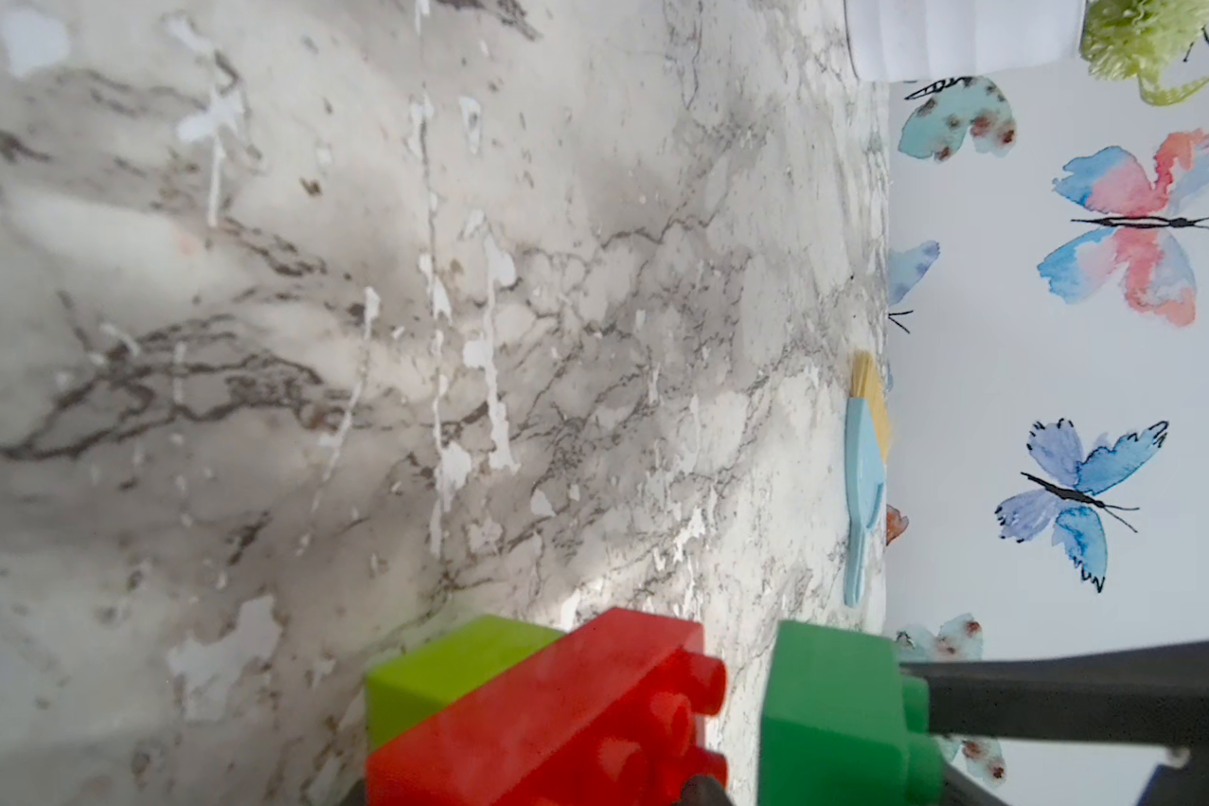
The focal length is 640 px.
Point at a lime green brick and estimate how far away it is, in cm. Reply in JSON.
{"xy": [415, 685], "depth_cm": 8.7}
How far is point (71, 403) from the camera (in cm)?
6.6
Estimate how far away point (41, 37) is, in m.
0.06
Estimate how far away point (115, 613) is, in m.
0.07
